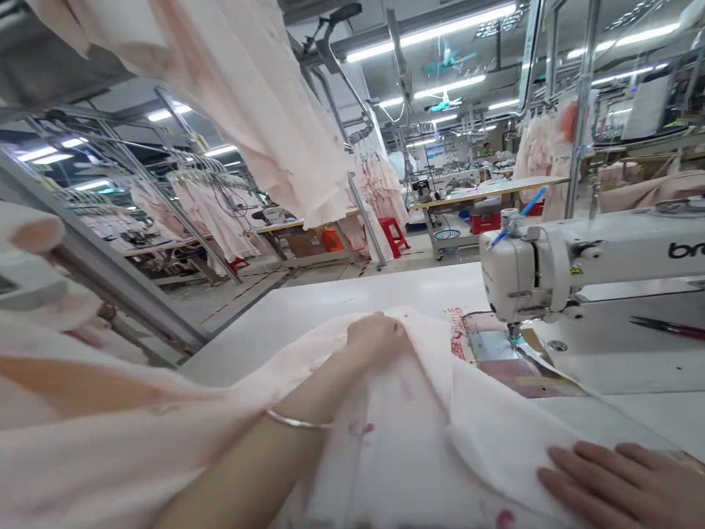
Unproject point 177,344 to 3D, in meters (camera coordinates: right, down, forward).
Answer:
(-0.368, 0.228, 0.584)

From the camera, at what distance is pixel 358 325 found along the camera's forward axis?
343 millimetres

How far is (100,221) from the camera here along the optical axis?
11.147 feet

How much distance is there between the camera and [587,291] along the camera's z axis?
34.9 cm

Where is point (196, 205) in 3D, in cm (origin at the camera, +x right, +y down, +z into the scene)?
(-146.1, -75.4, 258.5)

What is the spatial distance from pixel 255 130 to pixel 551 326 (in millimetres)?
623

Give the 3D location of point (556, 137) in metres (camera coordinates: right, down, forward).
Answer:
(1.594, -1.328, 1.576)

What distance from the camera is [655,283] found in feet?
1.061

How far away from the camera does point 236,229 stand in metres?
2.402

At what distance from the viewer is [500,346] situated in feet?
1.001

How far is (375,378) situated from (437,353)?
9.7 cm

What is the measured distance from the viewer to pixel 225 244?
2662 millimetres

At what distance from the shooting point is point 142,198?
2.670 metres

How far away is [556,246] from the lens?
15.7 centimetres

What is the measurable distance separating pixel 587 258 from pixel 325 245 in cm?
304.7
